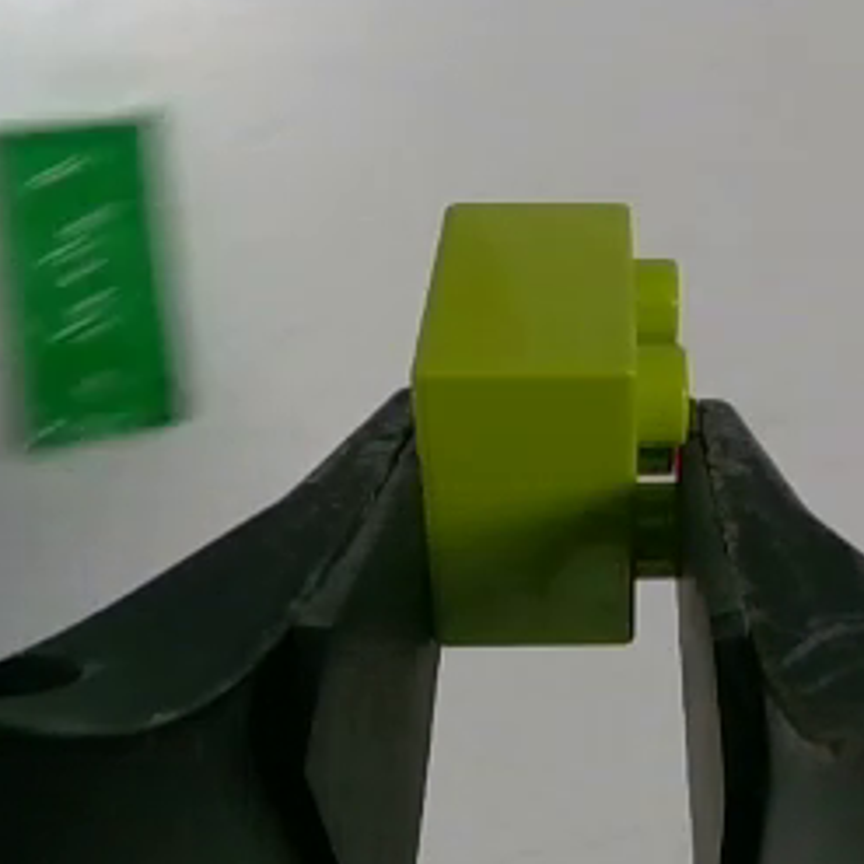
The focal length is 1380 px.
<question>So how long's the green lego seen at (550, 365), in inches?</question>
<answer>around 1.7 inches</answer>
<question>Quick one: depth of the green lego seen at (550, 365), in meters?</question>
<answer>0.121 meters from the camera.</answer>
